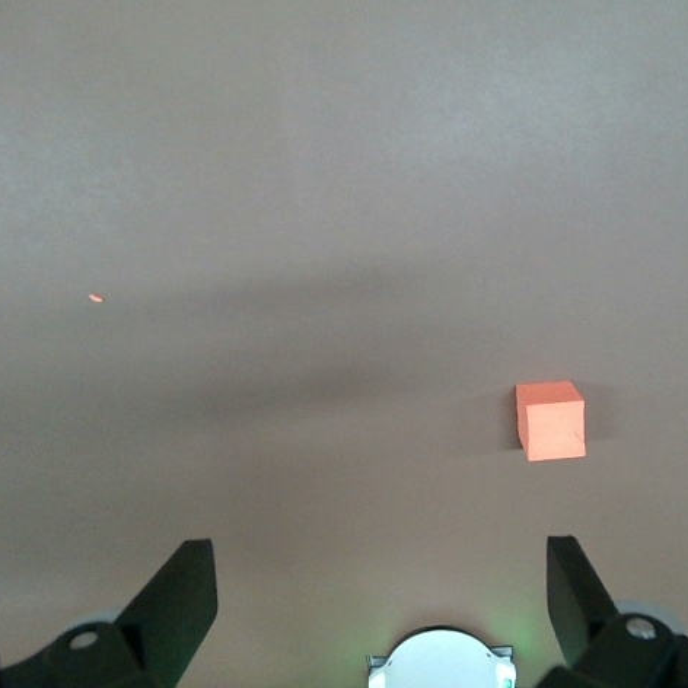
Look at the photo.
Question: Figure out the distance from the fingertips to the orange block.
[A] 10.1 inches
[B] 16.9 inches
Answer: [B]

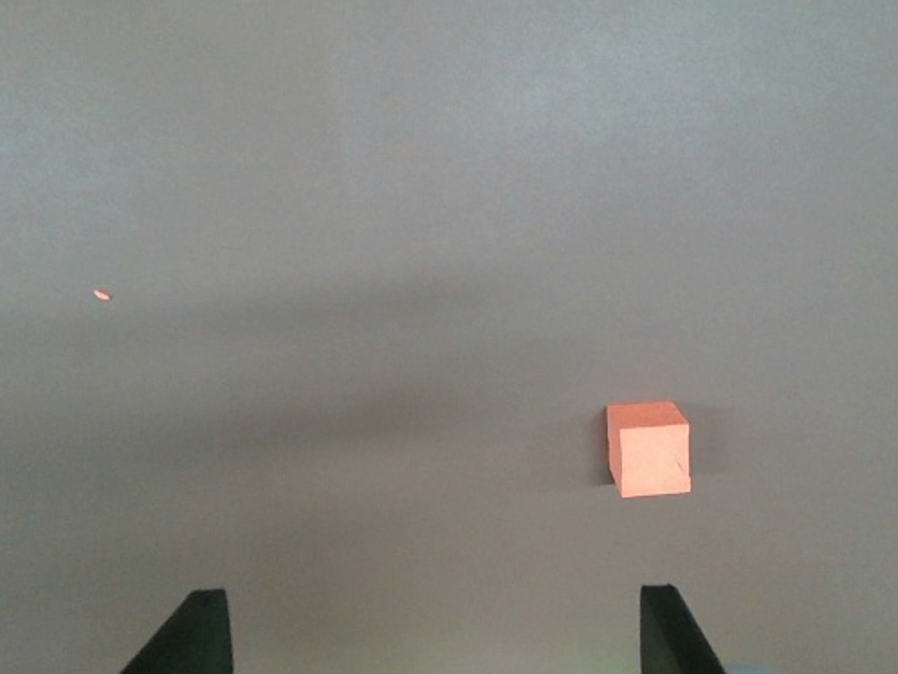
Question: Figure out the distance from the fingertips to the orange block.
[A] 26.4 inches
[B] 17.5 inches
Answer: [B]

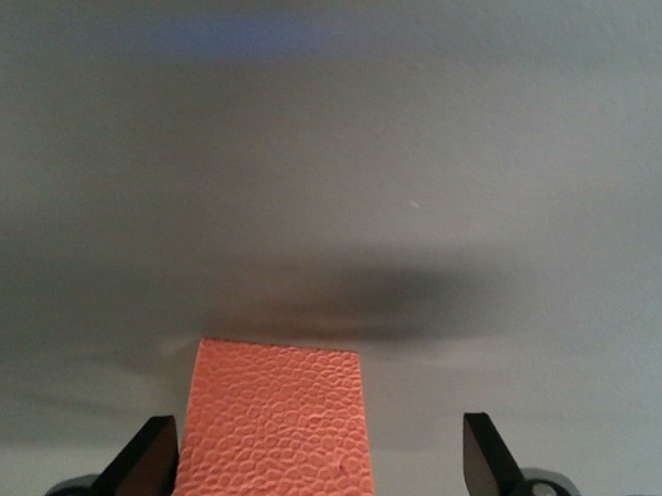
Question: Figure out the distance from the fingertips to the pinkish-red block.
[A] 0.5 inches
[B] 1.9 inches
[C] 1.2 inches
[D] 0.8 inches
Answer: [C]

